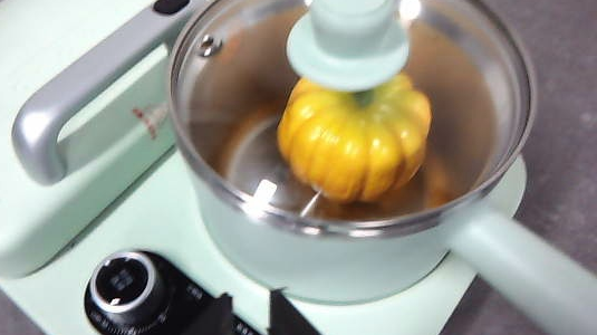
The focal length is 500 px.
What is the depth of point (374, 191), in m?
0.27
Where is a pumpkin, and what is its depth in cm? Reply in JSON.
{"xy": [355, 145], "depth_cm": 25.2}
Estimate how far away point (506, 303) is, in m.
0.31
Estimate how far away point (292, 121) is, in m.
0.27
